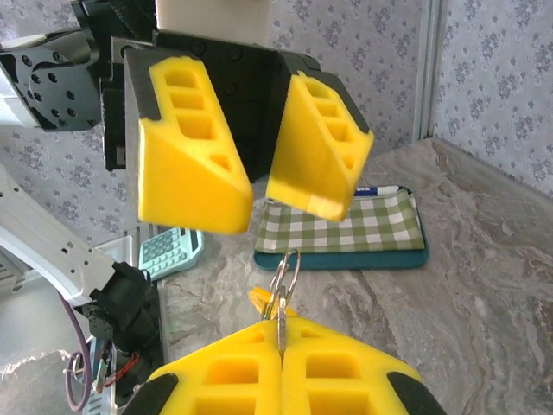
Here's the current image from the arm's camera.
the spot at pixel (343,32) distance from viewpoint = 70.3 cm
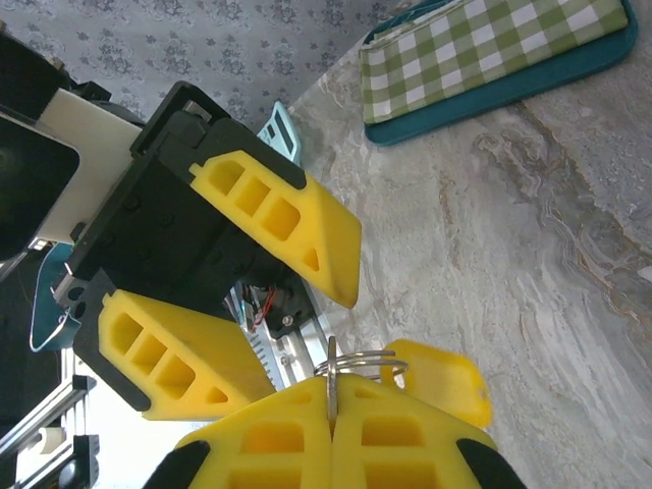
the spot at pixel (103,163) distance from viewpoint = 15.0 cm
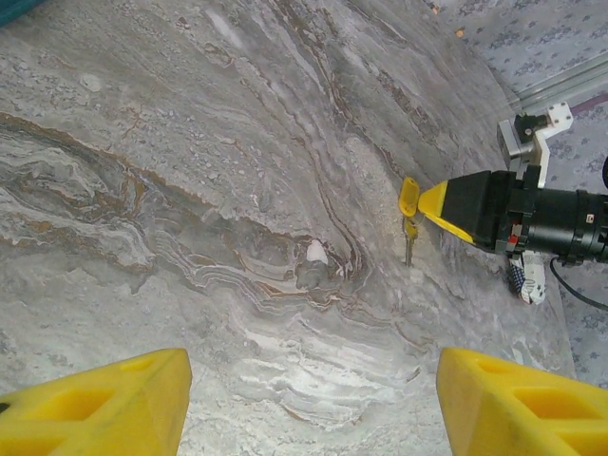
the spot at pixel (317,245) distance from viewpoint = 28.7 cm
